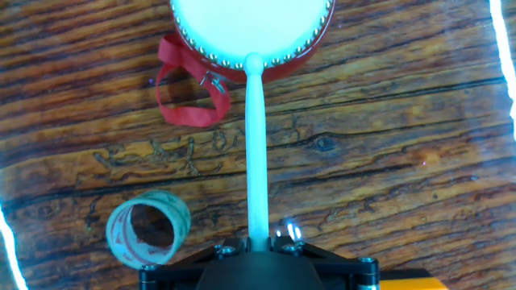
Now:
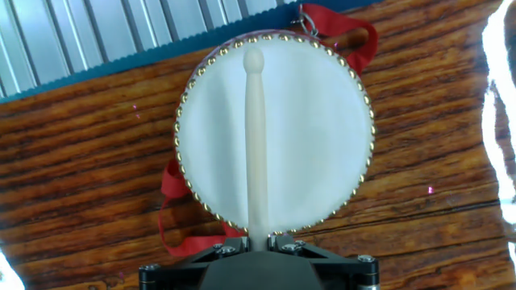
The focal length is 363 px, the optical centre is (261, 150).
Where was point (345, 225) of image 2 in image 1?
[319, 105]
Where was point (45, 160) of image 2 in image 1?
[63, 39]
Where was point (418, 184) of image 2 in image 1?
[385, 68]
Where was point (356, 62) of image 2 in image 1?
out of view
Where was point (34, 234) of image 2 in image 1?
[49, 104]
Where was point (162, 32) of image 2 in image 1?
out of view
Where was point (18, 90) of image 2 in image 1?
out of view
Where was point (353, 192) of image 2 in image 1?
[315, 32]
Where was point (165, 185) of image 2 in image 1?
[162, 50]
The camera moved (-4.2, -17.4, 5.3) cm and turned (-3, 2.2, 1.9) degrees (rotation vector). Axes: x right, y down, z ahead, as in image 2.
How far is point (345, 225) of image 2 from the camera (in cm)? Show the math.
Match in image 1: (319, 105)
Lens distortion: small
With the camera's turn undone = (319, 105) rotated by (3, -2.2, -1.9) degrees = (303, 84)
Disparity in y = 84 - 225 = -141 px
Pixels from centre = 84 - 150 = -66 px
Depth = (focal length · move down - pixels from centre · move ahead) / disparity = (363 · (-17.4) - (-66) · 5.3) / (-141) = (-6316.2 - (-349.8)) / (-141) = -5966.4 / (-141) = 42.3 cm
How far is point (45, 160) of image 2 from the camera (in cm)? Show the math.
Match in image 1: (63, 39)
Lens distortion: small
With the camera's turn undone = (63, 39) rotated by (3, -2.2, -1.9) degrees = (37, 22)
Disparity in y = 22 - 160 = -138 px
Pixels from centre = 22 - 150 = -128 px
Depth = (focal length · move down - pixels from centre · move ahead) / disparity = (363 · (-17.4) - (-128) · 5.3) / (-138) = (-6316.2 - (-678.4)) / (-138) = -5637.8 / (-138) = 40.9 cm
